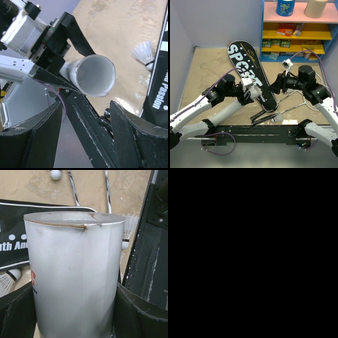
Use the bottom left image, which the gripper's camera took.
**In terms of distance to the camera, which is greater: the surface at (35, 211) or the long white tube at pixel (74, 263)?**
the surface at (35, 211)

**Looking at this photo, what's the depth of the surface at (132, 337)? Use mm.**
75 millimeters

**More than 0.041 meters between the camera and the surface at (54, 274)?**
yes

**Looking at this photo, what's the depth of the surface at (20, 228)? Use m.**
0.317 meters

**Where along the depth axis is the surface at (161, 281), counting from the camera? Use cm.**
36.4 centimeters

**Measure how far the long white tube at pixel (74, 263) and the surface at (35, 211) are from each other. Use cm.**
28.4 centimeters

